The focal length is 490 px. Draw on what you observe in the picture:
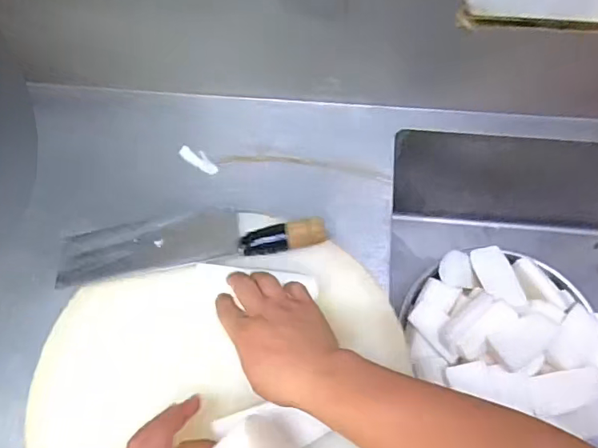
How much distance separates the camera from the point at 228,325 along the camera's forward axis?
1.505 ft

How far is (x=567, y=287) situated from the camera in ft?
2.452

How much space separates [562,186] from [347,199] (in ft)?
1.631

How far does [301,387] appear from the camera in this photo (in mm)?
391

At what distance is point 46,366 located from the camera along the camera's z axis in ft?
1.681

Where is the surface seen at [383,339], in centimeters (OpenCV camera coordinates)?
(9.1, 12.5, 52.4)

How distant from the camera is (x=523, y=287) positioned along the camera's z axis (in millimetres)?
714

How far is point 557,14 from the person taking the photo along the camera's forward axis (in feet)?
1.651

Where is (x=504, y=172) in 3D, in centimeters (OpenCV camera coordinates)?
(38.7, -9.7, 90.6)

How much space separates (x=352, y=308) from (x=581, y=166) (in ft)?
2.020

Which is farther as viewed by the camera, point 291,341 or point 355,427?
point 291,341

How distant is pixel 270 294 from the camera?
0.463 meters

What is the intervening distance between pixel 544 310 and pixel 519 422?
0.422 meters

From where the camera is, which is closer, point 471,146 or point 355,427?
point 355,427

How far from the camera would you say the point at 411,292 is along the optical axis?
0.747 meters

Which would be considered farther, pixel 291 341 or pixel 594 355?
pixel 594 355

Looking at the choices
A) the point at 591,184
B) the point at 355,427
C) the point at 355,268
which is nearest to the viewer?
the point at 355,427

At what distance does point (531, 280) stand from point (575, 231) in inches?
10.59

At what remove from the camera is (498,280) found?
0.730 m

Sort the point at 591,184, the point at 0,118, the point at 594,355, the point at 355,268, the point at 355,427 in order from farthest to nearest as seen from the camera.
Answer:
the point at 591,184, the point at 594,355, the point at 0,118, the point at 355,268, the point at 355,427

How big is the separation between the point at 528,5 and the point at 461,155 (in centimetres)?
40.9

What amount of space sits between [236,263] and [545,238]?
2.172ft

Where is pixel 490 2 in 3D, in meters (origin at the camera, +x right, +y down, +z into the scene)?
(0.199, -0.230, 0.502)
